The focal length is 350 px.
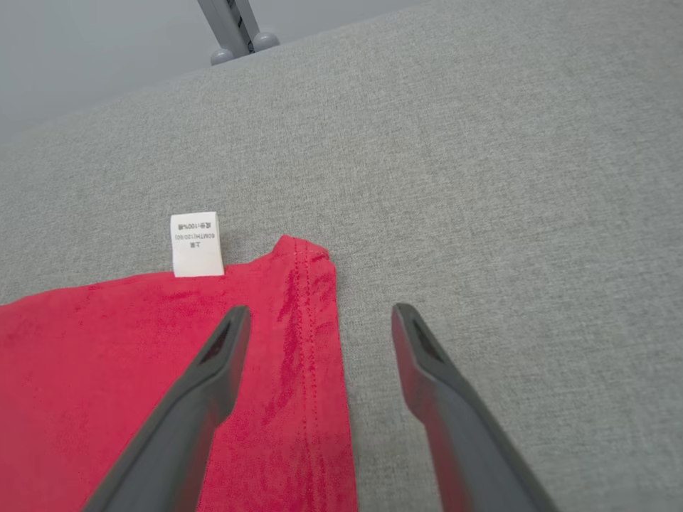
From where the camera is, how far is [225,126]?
237 mm

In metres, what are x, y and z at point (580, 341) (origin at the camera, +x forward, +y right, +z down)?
(0.137, 0.091, 0.033)

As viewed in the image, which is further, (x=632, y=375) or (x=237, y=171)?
(x=237, y=171)

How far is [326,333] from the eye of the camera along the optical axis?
0.490 feet

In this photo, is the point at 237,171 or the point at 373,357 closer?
the point at 373,357

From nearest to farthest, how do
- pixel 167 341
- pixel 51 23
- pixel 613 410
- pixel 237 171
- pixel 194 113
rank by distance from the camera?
pixel 613 410, pixel 167 341, pixel 237 171, pixel 194 113, pixel 51 23

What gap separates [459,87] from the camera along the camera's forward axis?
0.21 metres

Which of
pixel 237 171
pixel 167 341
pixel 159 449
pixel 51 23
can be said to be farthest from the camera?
pixel 51 23

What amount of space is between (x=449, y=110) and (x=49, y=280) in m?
0.25

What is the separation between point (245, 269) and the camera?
16.9 centimetres

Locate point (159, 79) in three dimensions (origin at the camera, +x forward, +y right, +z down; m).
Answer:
(0.563, -0.293, -0.285)

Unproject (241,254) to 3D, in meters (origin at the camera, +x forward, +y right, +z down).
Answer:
(0.178, -0.052, -0.001)

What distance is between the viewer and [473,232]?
165 mm

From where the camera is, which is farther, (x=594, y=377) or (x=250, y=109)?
(x=250, y=109)

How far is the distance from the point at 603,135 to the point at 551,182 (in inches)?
1.59

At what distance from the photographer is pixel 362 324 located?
5.91 inches

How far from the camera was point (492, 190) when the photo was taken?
0.573 ft

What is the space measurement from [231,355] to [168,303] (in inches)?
4.06

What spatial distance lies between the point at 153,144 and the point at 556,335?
265 mm

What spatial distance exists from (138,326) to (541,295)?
0.18m

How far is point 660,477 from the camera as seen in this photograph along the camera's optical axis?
0.12 m

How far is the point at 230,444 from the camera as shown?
13.3 cm

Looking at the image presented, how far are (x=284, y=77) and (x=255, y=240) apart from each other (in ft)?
0.47
